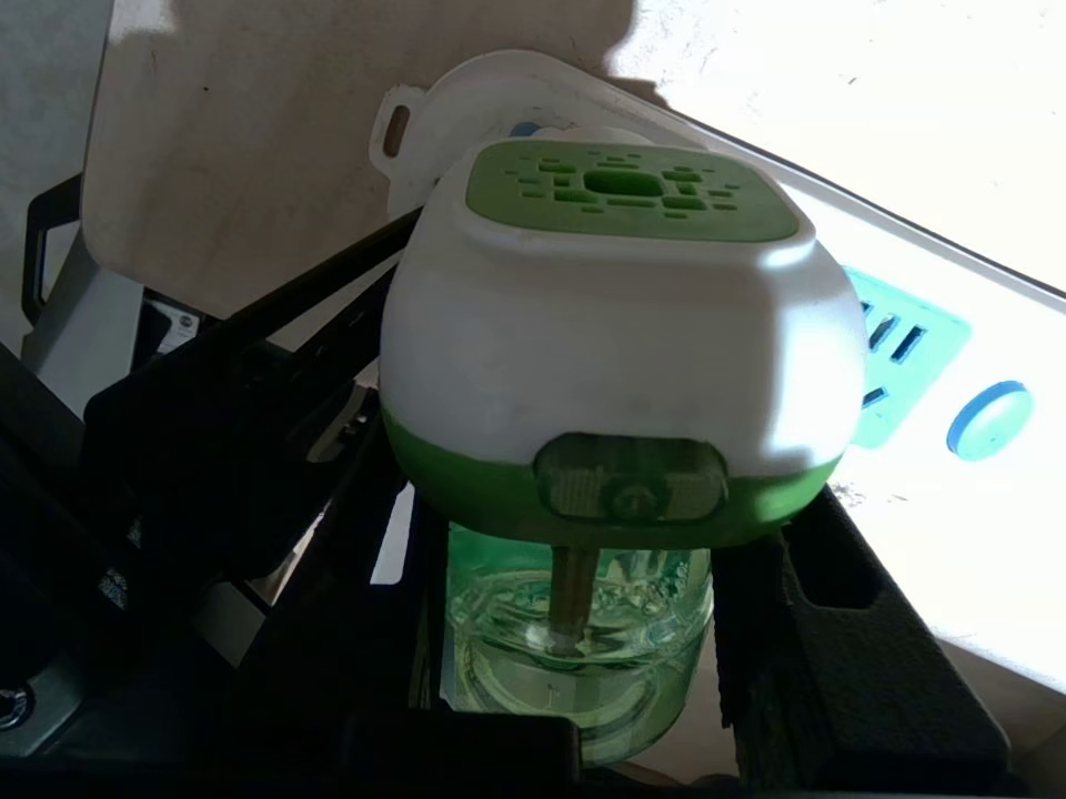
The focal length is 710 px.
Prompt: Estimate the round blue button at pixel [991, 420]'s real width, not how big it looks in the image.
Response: 0.8 inches.

